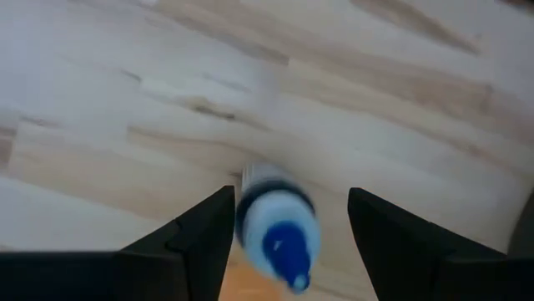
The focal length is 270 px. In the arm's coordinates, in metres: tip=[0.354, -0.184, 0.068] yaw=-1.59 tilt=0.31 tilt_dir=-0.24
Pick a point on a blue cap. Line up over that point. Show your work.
Blue cap: at (279, 229)
Spot straight below the gripper: (293, 198)
Gap right in the picture ≈ -0.008 m
Gap up in the picture ≈ -0.005 m
Picture right, in the arm's axes = (cos(yaw), sin(yaw)) = (cos(-1.59), sin(-1.59)) = (-0.019, -1.000)
Picture up, in the arm's axes = (-sin(yaw), cos(yaw)) = (1.000, -0.019)
Move = gap right × picture right + gap up × picture up = -0.008 × (-0.019, -1.000) + (-0.005) × (1.000, -0.019) = (-0.005, 0.008) m
Target = tip + move = (0.354, -0.184) + (-0.005, 0.008) = (0.349, -0.176) m
Distance to move = √((-0.005)² + 0.008²) = 0.009 m
Lined up to begin with (within 0.02 m)? 0.009 < 0.02, so yes
